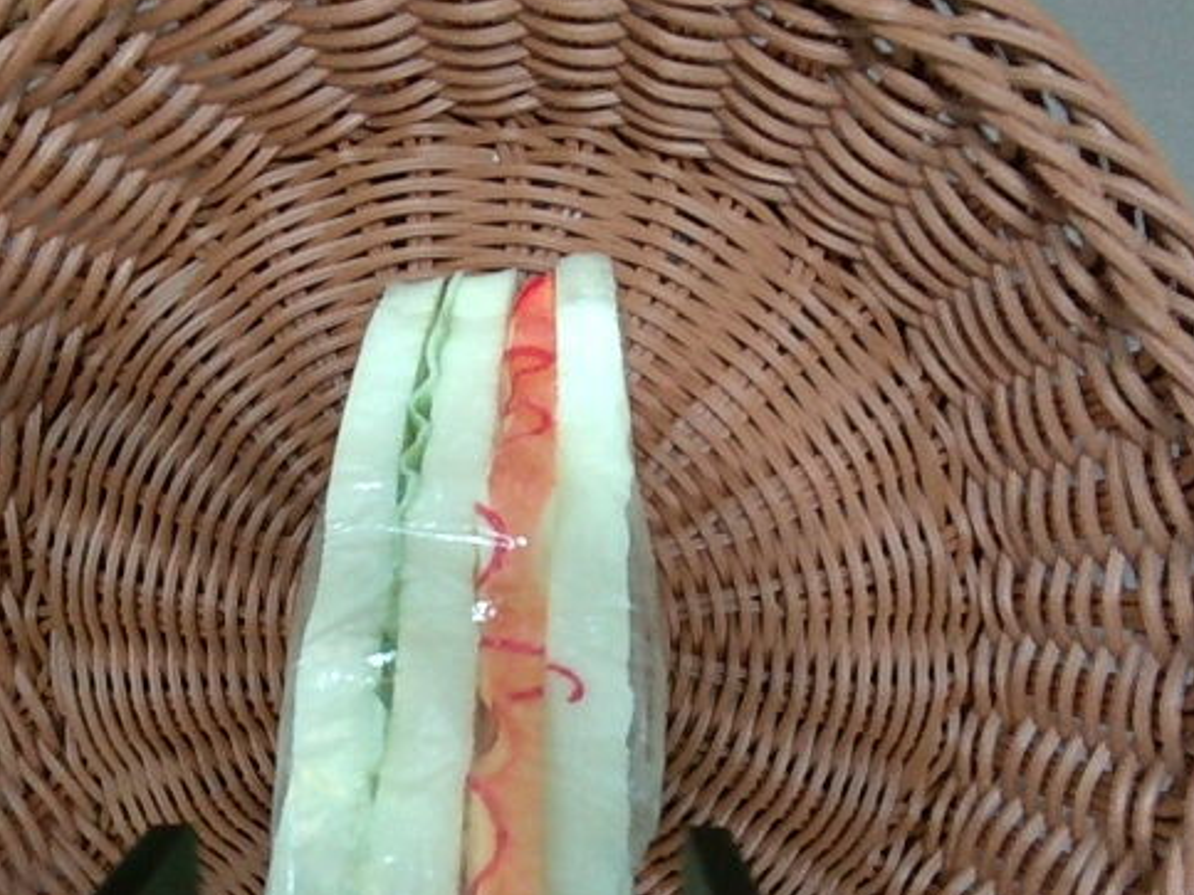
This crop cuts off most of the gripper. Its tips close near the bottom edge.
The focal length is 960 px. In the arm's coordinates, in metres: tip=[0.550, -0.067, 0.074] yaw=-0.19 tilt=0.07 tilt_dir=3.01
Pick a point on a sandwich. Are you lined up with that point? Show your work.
Sandwich: pixel (463, 733)
Where the gripper would land: (447, 854)
Offset right in the picture ≈ 0.006 m
Offset up in the picture ≈ 0.031 m
Picture right, in the arm's axes = (cos(yaw), sin(yaw)) = (cos(-0.19), sin(-0.19)) = (0.982, -0.189)
Picture up, in the arm's axes = (-sin(yaw), cos(yaw)) = (0.189, 0.982)
Move = offset right × picture right + offset up × picture up = 0.006 × (0.982, -0.189) + 0.031 × (0.189, 0.982) = (0.012, 0.029) m
Target = tip + move = (0.550, -0.067) + (0.012, 0.029) = (0.562, -0.038) m
Length of the move = √(0.012² + 0.029²) = 0.031 m
Lined up (within 0.02 m)? 0.031 ≥ 0.02, so no
